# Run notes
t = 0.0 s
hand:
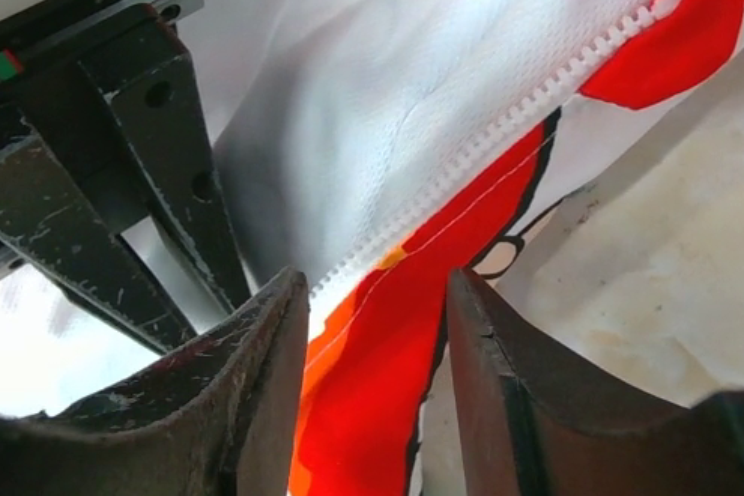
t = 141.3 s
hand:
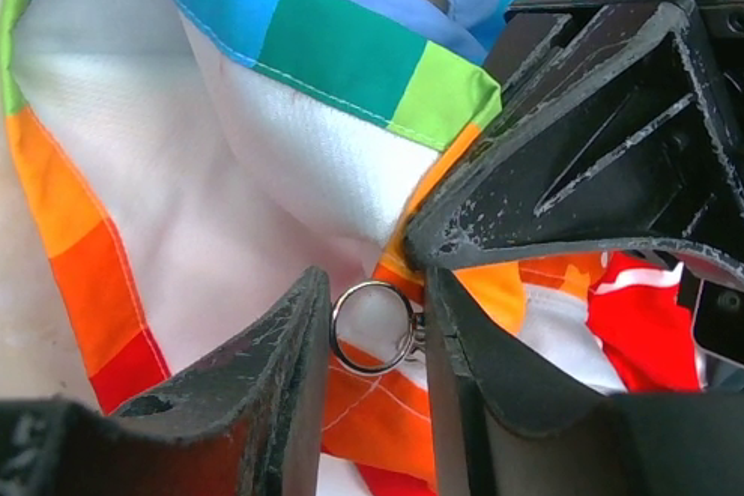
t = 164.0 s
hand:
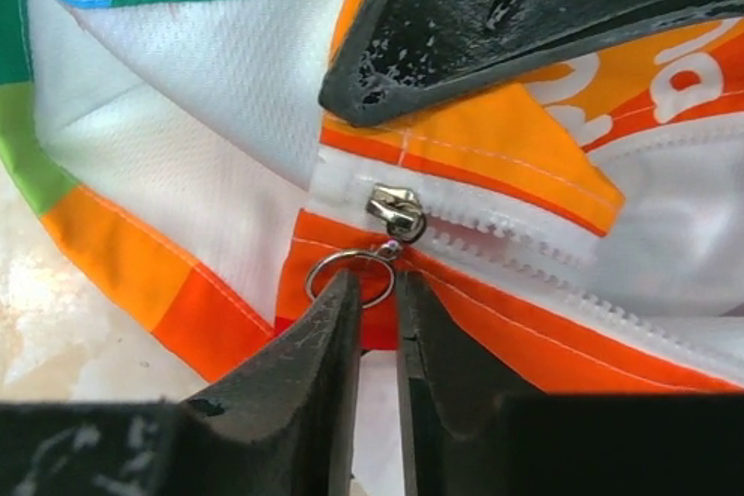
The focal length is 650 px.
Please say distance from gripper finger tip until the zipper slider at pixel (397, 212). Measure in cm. 1.8 centimeters
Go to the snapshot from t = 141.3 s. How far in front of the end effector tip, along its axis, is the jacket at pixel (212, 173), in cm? 6.6 centimeters
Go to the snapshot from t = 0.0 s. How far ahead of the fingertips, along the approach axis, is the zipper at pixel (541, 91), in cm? 2.3 centimeters
